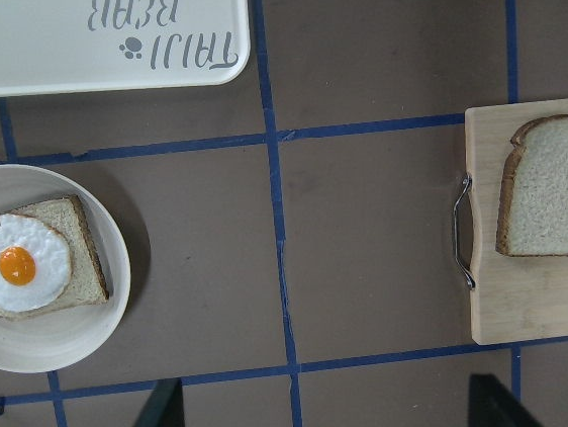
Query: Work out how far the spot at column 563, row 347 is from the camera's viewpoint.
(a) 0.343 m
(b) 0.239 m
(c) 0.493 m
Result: (c)
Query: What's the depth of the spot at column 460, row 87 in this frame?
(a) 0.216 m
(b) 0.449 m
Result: (b)
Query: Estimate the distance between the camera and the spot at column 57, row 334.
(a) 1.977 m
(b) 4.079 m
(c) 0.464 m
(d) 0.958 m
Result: (c)
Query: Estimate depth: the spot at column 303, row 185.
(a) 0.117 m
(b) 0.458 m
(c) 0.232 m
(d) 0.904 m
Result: (b)
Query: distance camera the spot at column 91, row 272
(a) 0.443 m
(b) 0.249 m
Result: (a)
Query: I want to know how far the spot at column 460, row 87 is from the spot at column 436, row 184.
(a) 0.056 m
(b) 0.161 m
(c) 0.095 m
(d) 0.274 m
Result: (c)
